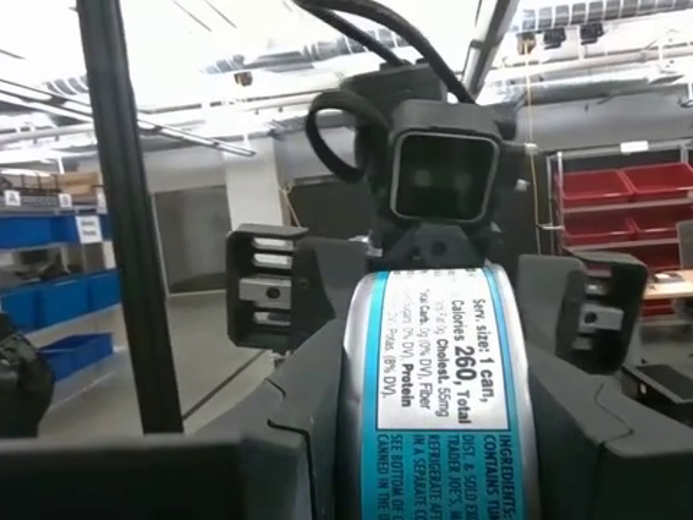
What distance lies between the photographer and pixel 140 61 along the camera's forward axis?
430.2cm

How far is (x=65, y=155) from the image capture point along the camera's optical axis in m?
4.518

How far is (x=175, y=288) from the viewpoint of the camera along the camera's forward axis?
17.232 feet

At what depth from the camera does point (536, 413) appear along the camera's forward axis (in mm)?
75

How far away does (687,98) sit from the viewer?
4.421 m

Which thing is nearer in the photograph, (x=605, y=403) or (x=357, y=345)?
(x=605, y=403)

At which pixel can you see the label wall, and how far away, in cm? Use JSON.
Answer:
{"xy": [442, 390], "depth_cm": 8.0}

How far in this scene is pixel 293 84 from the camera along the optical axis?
4784 mm

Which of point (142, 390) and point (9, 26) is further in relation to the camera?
point (9, 26)

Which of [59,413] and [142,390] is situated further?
[59,413]

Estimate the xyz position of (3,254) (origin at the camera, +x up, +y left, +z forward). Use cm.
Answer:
(3.5, 240.2, 342.2)

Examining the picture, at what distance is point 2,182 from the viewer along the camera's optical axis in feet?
11.243

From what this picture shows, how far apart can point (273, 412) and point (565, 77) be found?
17.368 ft

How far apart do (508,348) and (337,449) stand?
1.39 inches

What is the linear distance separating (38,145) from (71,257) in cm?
138.7

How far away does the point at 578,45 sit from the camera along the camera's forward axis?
427.7cm

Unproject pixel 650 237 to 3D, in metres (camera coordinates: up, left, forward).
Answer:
(0.203, -2.745, 4.011)

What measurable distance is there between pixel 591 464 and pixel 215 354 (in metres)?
4.998
